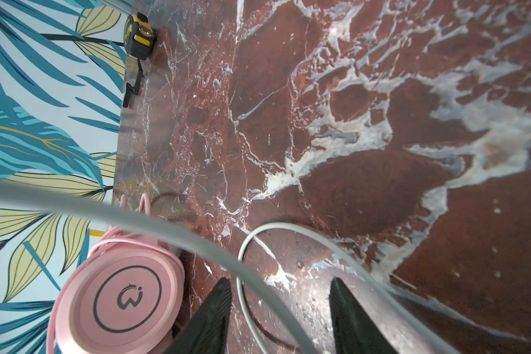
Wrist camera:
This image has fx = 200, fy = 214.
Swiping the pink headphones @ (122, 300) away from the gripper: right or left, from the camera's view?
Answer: left
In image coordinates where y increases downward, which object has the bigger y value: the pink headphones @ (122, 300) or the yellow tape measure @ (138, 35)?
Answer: the pink headphones
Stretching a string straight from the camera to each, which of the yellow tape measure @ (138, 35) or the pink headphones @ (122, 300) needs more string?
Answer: the yellow tape measure
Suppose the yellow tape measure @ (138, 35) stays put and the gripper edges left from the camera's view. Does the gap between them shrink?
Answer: yes
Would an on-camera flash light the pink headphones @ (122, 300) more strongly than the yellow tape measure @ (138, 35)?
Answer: yes
